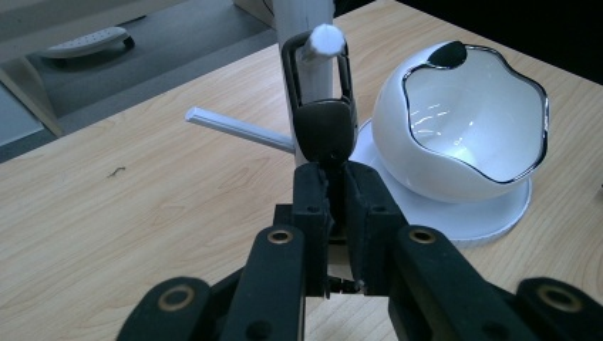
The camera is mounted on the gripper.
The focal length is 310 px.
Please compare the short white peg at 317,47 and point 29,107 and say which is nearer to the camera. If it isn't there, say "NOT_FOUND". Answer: The short white peg at 317,47.
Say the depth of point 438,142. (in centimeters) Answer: 30.4 cm.
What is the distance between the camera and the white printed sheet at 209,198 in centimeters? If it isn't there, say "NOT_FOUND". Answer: NOT_FOUND
